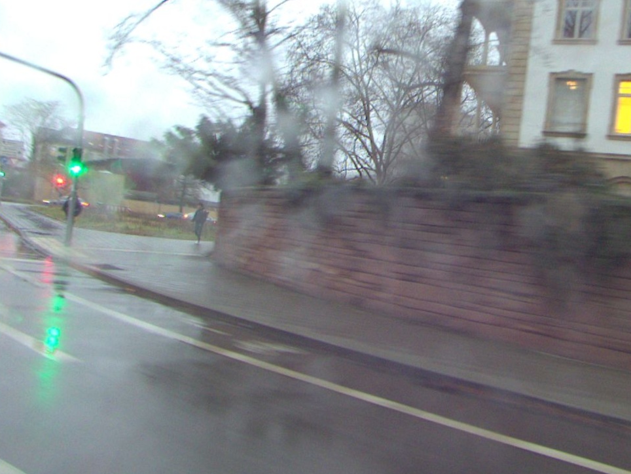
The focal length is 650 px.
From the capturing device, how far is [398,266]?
1246 centimetres

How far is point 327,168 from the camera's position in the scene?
17010 mm

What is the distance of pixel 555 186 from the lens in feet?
35.5

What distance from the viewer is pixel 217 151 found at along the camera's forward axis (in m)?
22.7

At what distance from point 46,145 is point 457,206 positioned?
5238 centimetres

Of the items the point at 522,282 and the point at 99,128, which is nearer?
the point at 522,282

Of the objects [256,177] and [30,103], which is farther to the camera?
[30,103]

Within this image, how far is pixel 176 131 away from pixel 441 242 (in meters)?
12.8

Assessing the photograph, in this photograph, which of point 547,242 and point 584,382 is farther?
point 547,242

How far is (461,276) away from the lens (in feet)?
37.0

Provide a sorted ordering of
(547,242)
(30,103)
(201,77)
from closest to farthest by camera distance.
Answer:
1. (547,242)
2. (201,77)
3. (30,103)

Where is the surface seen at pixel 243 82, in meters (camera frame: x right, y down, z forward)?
(-2.22, -4.71, 20.94)

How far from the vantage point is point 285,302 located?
1301 centimetres

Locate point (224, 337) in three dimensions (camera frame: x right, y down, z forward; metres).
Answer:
(-1.25, 1.37, 9.31)

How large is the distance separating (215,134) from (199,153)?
8.43ft

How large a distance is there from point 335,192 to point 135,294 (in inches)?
180

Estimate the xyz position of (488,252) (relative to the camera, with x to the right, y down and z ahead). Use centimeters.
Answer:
(299, 26, 1088)

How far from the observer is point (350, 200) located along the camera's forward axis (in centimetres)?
1378

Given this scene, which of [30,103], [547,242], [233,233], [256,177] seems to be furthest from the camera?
[30,103]

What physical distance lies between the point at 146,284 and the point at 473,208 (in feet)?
23.0

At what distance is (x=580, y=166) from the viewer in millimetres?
13194

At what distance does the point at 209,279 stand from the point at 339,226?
12.7ft

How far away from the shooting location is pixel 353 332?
1025 centimetres
